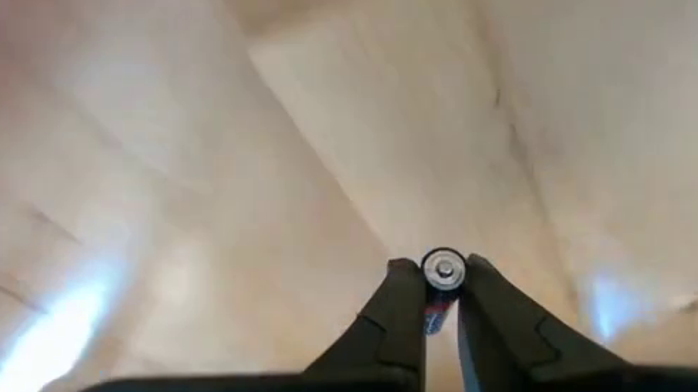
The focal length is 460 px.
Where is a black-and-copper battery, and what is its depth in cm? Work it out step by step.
Position in the image: (444, 262)
Edge pixels: (442, 247), (446, 315)
Span in pixels = sqrt((446 - 442)^2 + (315 - 247)^2) = 68 px
True span ≈ 1.5 cm
Distance = focal length * true span / span in pixels = 460 * 1.5 / 68 = 10.1 cm
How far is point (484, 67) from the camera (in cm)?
9.3
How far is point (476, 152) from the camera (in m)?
0.11
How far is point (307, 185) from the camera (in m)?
0.12
